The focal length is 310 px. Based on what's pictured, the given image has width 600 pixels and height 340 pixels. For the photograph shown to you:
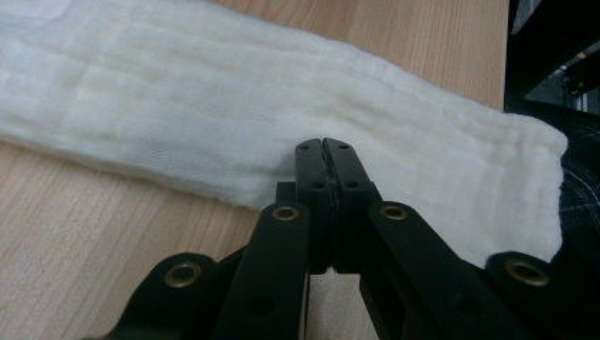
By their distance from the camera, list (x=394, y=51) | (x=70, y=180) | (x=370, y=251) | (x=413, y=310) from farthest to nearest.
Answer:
(x=394, y=51)
(x=70, y=180)
(x=370, y=251)
(x=413, y=310)

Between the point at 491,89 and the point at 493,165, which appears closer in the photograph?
the point at 493,165

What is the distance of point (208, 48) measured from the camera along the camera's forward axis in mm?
103

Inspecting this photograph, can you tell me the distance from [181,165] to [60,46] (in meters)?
0.052

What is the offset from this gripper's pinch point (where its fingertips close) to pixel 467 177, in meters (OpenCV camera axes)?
(0.052, 0.001, 0.002)

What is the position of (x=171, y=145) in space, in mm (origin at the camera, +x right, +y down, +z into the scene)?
(-39, -8, 93)

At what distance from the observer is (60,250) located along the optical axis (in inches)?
3.70

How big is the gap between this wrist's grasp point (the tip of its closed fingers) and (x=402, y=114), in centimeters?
3.6

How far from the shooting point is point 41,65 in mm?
89

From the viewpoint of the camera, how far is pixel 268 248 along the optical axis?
63mm

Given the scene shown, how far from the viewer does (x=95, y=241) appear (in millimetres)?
96

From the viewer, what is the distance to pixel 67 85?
0.295ft

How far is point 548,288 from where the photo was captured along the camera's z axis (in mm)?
55

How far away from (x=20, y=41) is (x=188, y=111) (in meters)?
0.051

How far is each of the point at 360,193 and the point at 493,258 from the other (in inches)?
1.24

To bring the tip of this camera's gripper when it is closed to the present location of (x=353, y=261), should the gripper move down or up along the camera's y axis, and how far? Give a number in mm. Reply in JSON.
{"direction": "down", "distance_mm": 23}

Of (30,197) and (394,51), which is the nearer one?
(30,197)

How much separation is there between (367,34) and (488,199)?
0.088m

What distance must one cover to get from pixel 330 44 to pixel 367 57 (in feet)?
0.049

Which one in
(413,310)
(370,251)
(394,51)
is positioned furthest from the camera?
(394,51)

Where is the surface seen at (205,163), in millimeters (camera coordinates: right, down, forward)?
(-29, -2, 94)

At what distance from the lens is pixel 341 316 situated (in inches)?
4.10

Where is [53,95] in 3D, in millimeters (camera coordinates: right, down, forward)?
(-72, -22, 88)

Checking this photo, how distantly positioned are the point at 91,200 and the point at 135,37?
2.15 inches

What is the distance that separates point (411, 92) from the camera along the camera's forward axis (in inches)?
4.64

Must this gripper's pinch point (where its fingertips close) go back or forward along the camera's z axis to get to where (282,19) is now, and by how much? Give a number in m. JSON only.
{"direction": "forward", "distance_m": 0.023}

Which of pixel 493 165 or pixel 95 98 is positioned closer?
pixel 95 98
